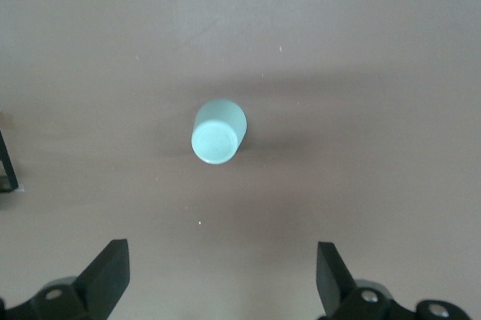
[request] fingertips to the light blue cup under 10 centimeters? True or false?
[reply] False.
